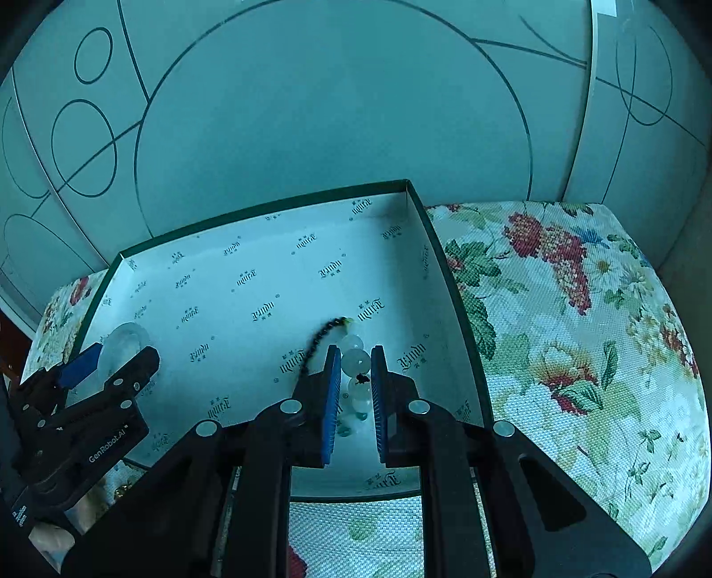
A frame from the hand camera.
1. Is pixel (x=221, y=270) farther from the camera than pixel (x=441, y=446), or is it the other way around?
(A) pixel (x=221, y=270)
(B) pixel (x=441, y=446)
(A)
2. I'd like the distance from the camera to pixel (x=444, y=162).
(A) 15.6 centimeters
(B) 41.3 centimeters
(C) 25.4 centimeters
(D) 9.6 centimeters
(C)
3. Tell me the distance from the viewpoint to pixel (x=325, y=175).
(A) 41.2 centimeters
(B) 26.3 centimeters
(B)
